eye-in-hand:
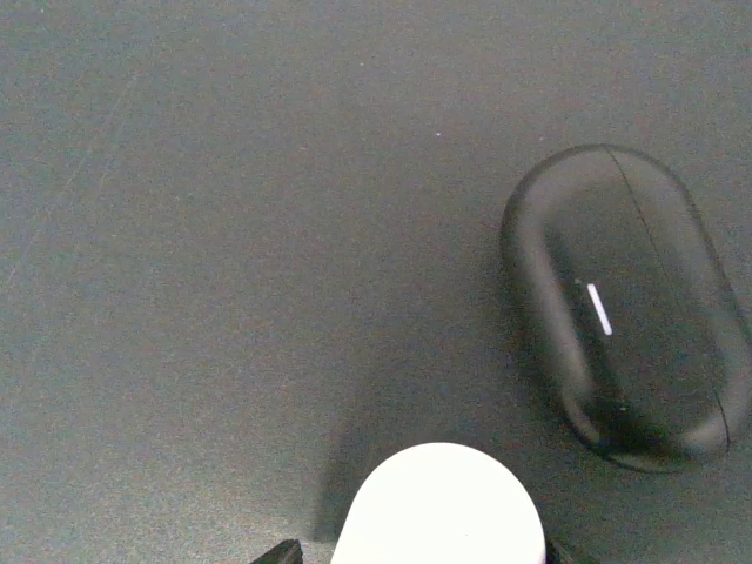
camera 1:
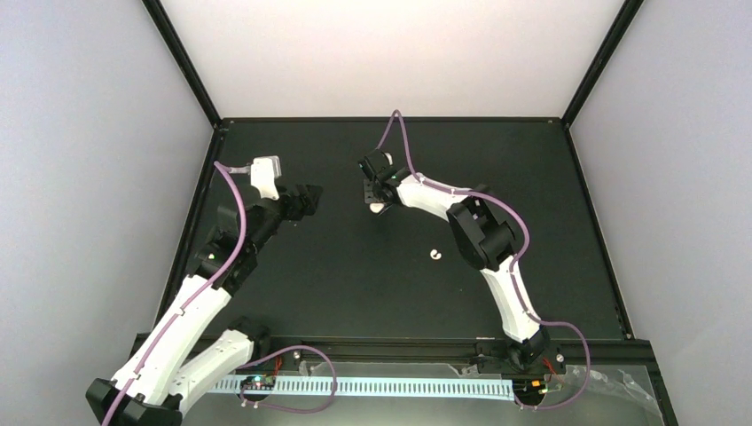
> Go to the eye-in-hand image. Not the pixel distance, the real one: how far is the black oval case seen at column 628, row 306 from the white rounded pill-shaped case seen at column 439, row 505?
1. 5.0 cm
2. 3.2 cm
1
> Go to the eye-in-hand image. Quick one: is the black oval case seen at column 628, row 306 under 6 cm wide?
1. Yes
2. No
1
